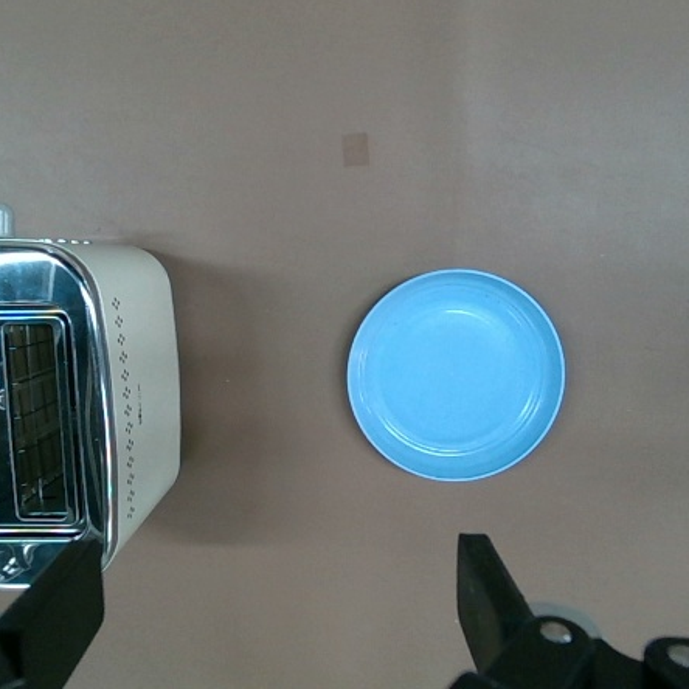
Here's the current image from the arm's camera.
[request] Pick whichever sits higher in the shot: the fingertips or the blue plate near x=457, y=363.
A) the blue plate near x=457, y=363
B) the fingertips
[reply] A
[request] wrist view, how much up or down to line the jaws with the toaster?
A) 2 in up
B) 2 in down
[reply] A
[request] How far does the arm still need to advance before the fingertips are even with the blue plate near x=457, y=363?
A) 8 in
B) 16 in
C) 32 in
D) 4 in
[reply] B
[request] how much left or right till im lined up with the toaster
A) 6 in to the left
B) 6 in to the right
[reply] A
